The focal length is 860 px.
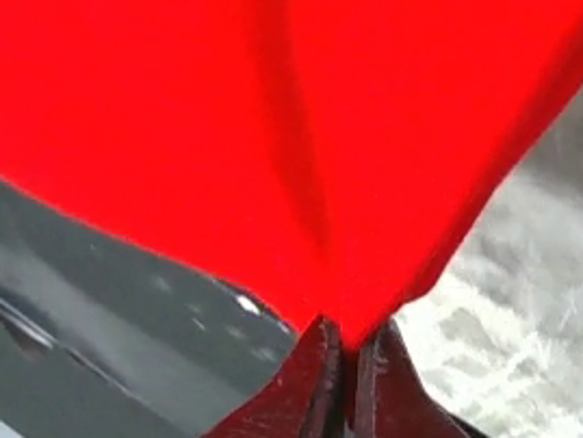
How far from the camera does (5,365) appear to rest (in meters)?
0.34

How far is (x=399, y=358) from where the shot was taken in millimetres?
117

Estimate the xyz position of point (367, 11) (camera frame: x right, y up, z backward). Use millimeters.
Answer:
(17, 44, -182)

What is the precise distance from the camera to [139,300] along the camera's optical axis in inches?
11.69

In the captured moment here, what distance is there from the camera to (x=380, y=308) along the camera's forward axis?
0.14 metres

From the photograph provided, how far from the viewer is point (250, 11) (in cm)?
19.2

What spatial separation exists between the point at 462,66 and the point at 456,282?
3.22 inches

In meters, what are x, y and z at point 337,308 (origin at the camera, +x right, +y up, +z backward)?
(0.008, -0.015, -0.145)

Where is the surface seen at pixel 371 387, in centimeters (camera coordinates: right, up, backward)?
(1.0, -2.1, -10.5)

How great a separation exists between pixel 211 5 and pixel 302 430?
125 mm

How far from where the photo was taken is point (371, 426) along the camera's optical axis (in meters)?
0.09

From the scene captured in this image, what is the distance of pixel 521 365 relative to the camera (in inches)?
9.39

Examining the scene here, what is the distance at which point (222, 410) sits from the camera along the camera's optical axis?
295 millimetres

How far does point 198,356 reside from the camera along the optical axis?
29.3cm
